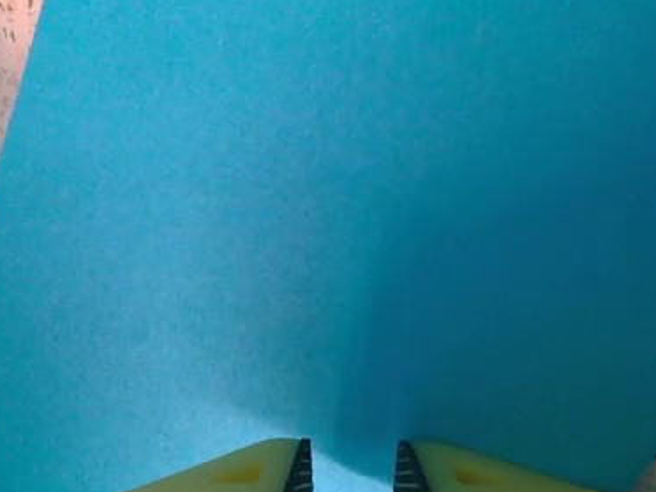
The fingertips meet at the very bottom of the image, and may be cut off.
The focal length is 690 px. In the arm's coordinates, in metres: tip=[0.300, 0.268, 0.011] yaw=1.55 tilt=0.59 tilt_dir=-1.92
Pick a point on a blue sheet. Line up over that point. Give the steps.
Blue sheet: pixel (443, 110)
Spot straight below the gripper: (361, 467)
Offset right in the image ≈ 0.011 m
Offset up in the image ≈ 0.049 m
Image right, in the arm's axes = (cos(yaw), sin(yaw)) = (cos(1.55), sin(1.55)) = (0.021, 1.000)
Image up, in the arm's axes = (-sin(yaw), cos(yaw)) = (-1.000, 0.021)
Move = offset right × image right + offset up × image up = 0.011 × (0.021, 1.000) + 0.049 × (-1.000, 0.021) = (-0.049, 0.012) m
Target = tip + move = (0.300, 0.268) + (-0.049, 0.012) = (0.251, 0.280) m
Distance to move = √((-0.049)² + 0.012²) = 0.050 m
Lined up already (within 0.02 m)? 0.050 ≥ 0.02, so no
